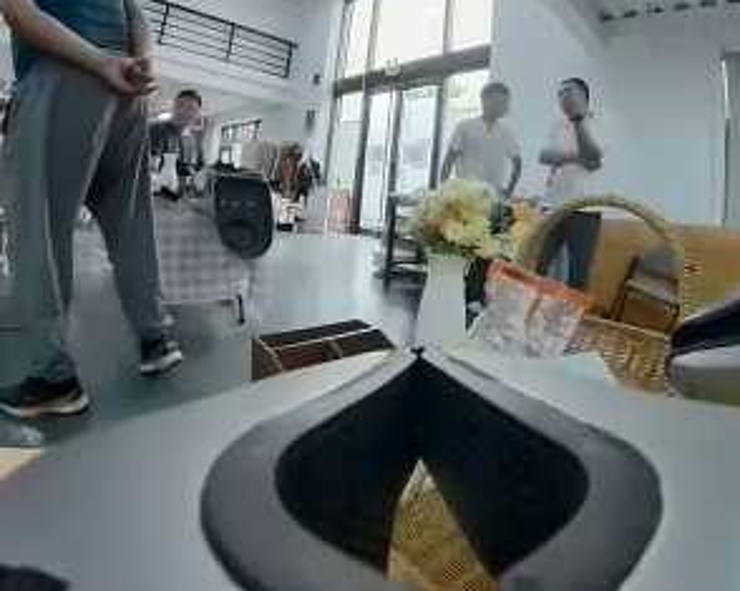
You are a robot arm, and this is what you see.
How far off is the spot at (633, 348) from whoever took this picture, in m? No need to be exact.
~0.3 m
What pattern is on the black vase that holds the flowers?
The vase holding the flowers is white, not black, and it looks plain.
camera to the point at (260, 84) distance pls
(in m) No need to be exact.
~5.3 m
The point at (489, 18) and the point at (700, 207): which is further from the camera?
The point at (489, 18)
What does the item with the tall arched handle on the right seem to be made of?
woven wicker or straw
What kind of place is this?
It is a bright, open indoor room with white walls and tall windows, where several people are standing around.
How far back from the lens is the point at (731, 215), in m? No need to be exact.
~2.4 m
